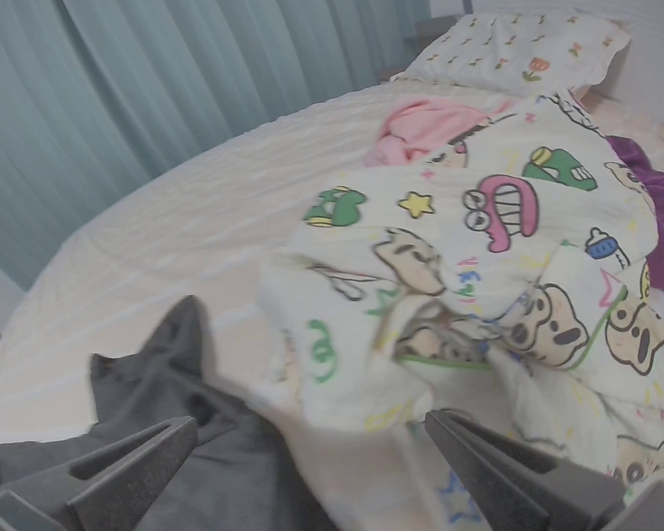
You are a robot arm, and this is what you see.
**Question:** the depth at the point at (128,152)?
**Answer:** 98 centimetres

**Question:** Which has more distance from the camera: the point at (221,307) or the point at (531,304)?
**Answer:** The point at (221,307)

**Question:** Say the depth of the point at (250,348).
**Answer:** 17 centimetres

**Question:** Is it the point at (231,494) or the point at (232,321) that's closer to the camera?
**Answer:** The point at (231,494)

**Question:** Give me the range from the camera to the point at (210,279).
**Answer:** 25 centimetres

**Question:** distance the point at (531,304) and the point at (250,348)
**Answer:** 17 centimetres

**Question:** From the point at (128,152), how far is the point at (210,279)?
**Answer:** 130 centimetres

